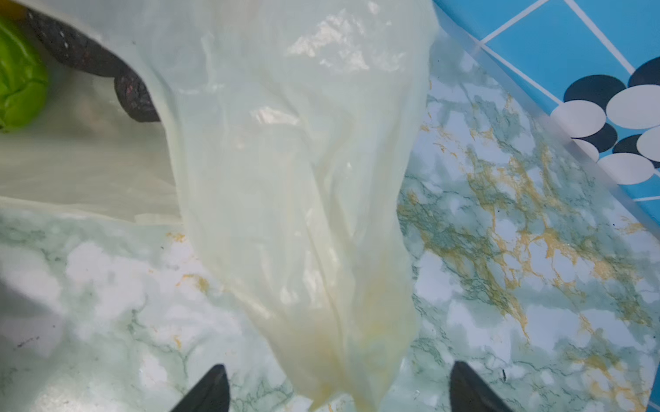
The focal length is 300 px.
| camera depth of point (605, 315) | 12.8 inches. |
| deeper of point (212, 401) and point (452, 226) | Point (452, 226). |
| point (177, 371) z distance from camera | 8.5 inches. |
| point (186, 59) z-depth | 4.2 inches. |
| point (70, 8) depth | 3.7 inches. |
